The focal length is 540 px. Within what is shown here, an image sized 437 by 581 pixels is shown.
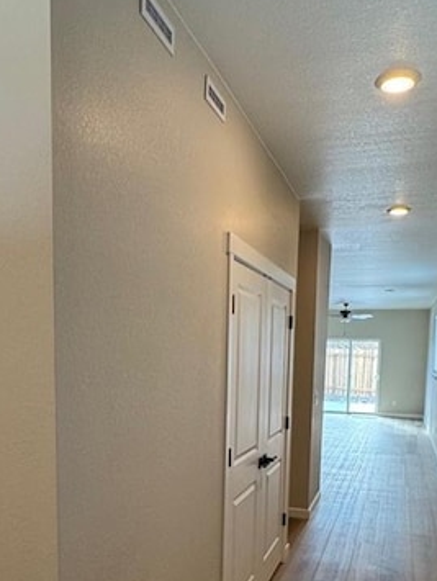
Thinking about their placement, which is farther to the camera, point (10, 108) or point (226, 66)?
point (226, 66)

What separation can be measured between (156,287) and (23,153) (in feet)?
2.07

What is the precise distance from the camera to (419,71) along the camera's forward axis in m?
2.53

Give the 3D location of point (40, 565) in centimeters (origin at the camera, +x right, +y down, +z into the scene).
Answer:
(-44, 68, 121)

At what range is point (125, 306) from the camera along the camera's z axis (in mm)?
1625

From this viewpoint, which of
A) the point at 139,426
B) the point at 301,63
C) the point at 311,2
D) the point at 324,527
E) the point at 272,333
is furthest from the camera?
the point at 324,527

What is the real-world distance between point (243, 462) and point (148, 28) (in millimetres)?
2014

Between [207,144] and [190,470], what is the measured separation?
4.31 feet

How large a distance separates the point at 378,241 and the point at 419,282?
12.0 feet

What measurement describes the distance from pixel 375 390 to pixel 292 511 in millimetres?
9223

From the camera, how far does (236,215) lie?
9.05ft

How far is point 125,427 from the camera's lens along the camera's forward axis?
159 centimetres

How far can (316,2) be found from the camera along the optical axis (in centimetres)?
208

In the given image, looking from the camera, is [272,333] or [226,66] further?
[272,333]

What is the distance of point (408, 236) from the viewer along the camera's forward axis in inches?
229

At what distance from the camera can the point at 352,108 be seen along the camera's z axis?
2.87 meters

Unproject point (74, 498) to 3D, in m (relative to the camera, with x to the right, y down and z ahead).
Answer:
(-0.37, 0.53, 1.29)

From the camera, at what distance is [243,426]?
287cm

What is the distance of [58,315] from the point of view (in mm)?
1289

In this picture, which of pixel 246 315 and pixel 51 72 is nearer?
pixel 51 72

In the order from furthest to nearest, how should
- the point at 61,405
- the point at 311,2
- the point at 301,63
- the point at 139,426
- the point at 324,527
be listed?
the point at 324,527, the point at 301,63, the point at 311,2, the point at 139,426, the point at 61,405

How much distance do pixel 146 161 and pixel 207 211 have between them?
0.57 metres

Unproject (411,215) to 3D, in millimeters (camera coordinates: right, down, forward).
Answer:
(1638, -552, 4952)
